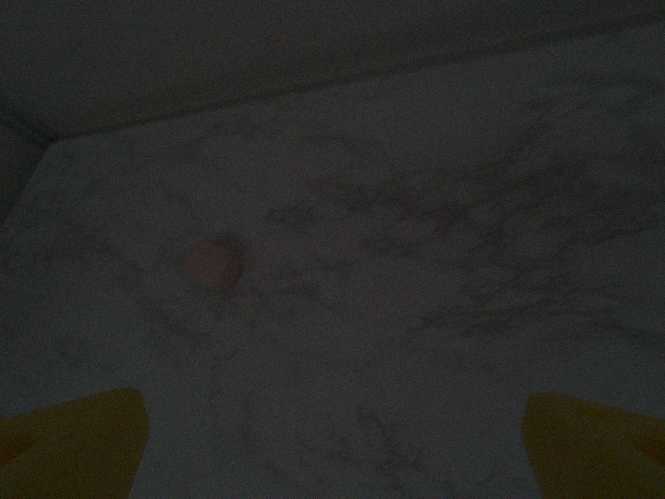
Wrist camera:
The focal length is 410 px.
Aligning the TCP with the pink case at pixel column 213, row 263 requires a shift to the left.
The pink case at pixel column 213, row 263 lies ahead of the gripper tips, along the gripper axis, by 0.273 m.
